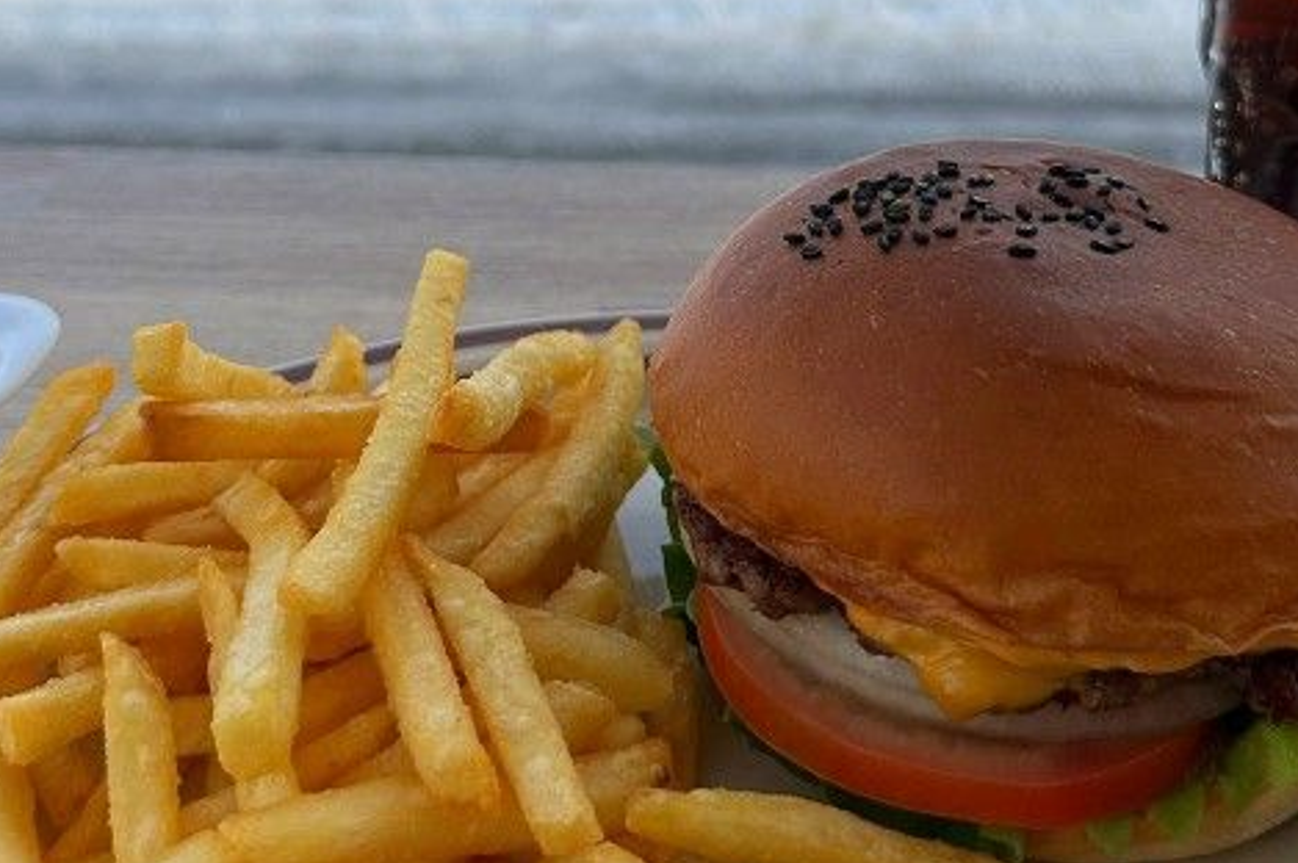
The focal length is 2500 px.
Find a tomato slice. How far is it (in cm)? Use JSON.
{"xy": [928, 753], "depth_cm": 33.2}
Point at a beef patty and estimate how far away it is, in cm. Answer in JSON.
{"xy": [1083, 692], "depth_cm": 32.4}
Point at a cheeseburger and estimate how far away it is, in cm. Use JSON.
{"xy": [1066, 499], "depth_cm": 31.5}
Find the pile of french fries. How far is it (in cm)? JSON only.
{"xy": [369, 828], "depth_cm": 30.4}
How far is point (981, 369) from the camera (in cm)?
32.6
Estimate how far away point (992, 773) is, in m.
0.328
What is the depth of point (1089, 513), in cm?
31.5
